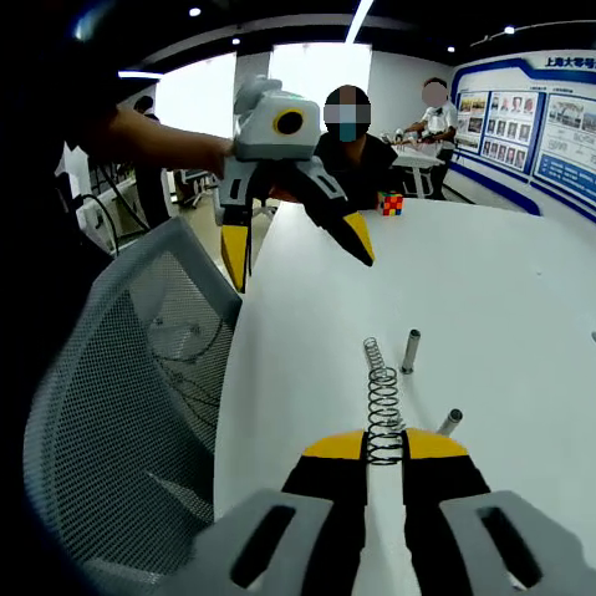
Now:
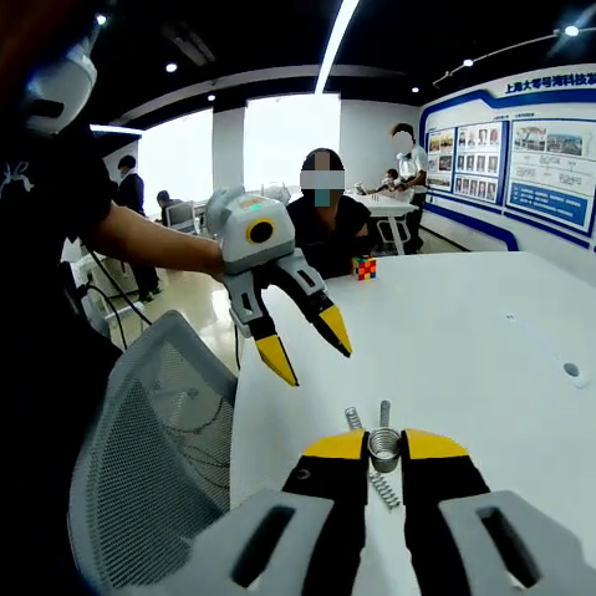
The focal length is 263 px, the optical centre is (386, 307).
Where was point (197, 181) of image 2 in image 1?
[216, 122]
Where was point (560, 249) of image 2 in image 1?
[584, 228]
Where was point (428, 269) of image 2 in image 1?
[457, 215]
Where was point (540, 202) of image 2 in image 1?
[569, 178]
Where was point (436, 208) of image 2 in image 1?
[461, 168]
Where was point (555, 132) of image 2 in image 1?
[592, 112]
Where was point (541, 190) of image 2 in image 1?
[572, 167]
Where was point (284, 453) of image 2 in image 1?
[287, 385]
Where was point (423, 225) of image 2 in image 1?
[446, 184]
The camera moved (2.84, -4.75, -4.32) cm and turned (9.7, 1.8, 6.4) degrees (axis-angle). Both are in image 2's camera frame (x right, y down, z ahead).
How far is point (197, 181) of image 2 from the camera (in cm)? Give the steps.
Match in image 1: (216, 122)
Lens distortion: too large to triangulate
Estimated depth: about 331.5 cm
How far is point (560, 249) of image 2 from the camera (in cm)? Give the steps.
Match in image 1: (584, 228)
Lens distortion: too large to triangulate
Estimated depth: about 203.7 cm
